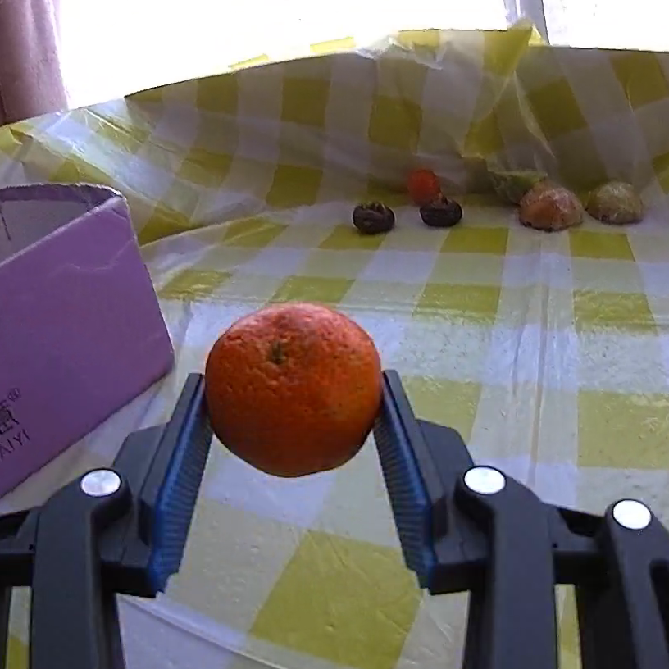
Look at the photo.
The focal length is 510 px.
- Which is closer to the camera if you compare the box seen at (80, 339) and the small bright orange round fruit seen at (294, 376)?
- Pretty sure it's the small bright orange round fruit.
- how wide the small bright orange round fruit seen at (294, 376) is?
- It's about 3.8 centimetres across.
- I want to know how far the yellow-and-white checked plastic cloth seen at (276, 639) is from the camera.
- The camera is 15.0 centimetres from the yellow-and-white checked plastic cloth seen at (276, 639).
